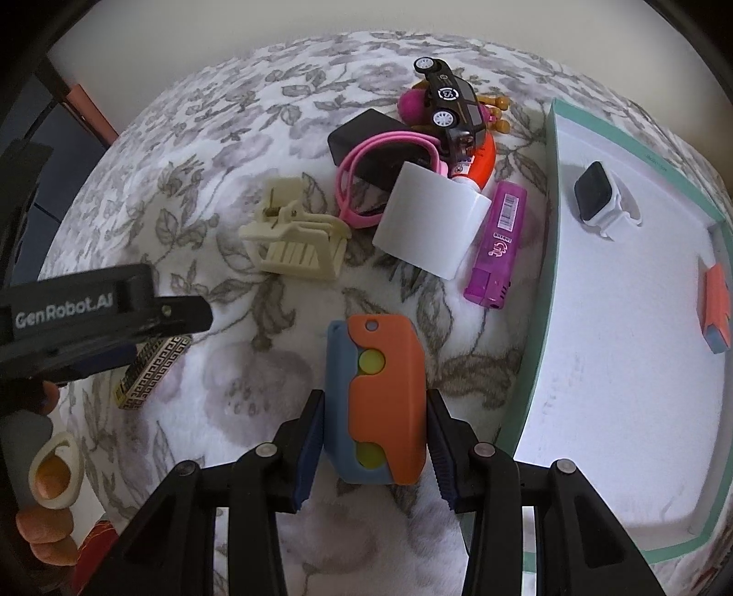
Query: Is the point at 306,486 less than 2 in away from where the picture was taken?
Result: No.
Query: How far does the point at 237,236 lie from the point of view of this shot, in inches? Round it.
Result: ~7 in.
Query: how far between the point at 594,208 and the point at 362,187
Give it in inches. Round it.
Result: ~6 in.
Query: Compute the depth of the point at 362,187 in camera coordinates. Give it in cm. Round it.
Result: ~16 cm.
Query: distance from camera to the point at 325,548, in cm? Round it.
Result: ~11 cm.
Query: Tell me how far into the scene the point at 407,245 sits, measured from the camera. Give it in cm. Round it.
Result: ~12 cm.
